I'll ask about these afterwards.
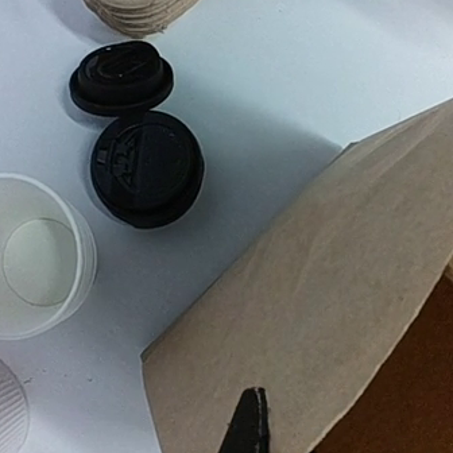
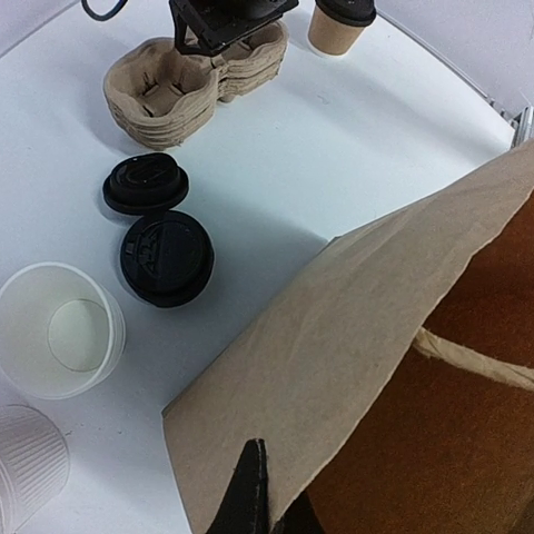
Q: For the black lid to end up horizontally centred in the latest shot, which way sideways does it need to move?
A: right
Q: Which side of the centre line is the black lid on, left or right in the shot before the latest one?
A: left
